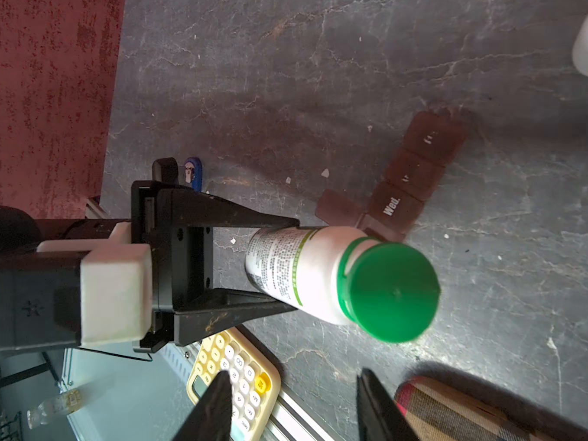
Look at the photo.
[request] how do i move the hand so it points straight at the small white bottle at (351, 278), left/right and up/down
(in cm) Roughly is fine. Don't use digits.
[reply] Right by three centimetres, up by one centimetre.
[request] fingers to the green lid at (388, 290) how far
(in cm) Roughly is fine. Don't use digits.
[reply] Five centimetres.
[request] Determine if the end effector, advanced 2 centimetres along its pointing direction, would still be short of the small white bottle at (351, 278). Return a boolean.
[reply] True
